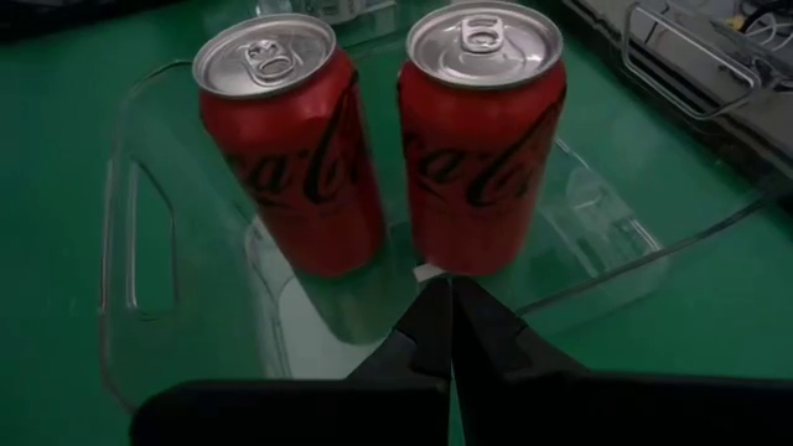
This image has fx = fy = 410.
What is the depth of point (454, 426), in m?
0.185
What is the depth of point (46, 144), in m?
0.332
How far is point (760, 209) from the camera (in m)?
0.239
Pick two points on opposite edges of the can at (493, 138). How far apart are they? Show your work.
True size ≈ 5.6 cm
Edges: (403, 138), (552, 138)
Apparent size = 552 − 403 = 149 px
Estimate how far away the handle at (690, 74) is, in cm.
32.2
